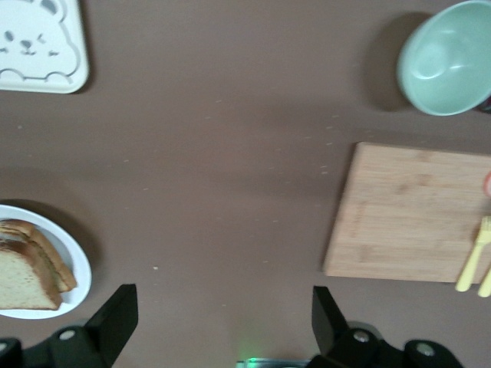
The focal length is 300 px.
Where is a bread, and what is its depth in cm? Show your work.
Pixel: (23, 230)
Endpoints: (4, 220), (76, 285)
Size in the image = √((76 − 4)² + (285 − 220)²) = 97 px
Physical size ≈ 14.5 cm
Distance from the camera = focal length × physical size / size in the image = 300 × 14.5 / 97 = 44.8 cm
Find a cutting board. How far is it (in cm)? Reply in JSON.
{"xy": [413, 207], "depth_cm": 45.9}
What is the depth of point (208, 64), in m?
0.37
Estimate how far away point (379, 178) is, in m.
0.44
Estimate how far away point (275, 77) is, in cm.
38.3
